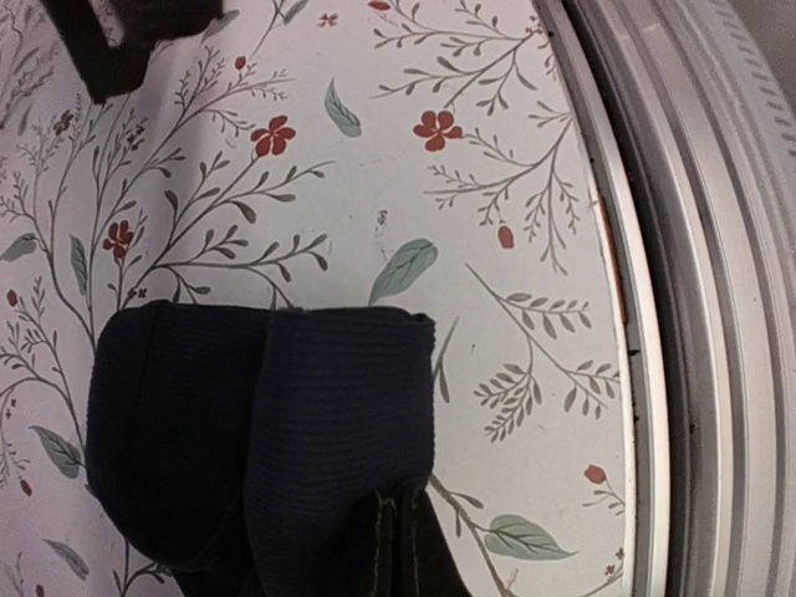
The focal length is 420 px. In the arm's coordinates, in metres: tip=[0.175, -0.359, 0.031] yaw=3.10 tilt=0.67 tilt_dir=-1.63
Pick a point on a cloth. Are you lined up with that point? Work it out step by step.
Cloth: at (261, 440)
Going straight down, the gripper lands at: (394, 480)
Offset right in the picture: about -0.028 m
Offset up in the picture: about 0.018 m
Picture right, in the arm's axes = (cos(yaw), sin(yaw)) = (cos(3.10), sin(3.10)) = (-0.999, 0.042)
Picture up, in the arm's axes = (-sin(yaw), cos(yaw)) = (-0.042, -0.999)
Move = offset right * picture right + offset up * picture up = -0.028 * (-0.999, 0.042) + 0.018 * (-0.042, -0.999) = (0.027, -0.019) m
Goal = tip + move = (0.175, -0.359) + (0.027, -0.019) = (0.202, -0.378) m
Distance to move = sqrt(0.027^2 + (-0.019)^2) = 0.033 m
Lined up (within 0.02 m)? 0.033 >= 0.02, so no
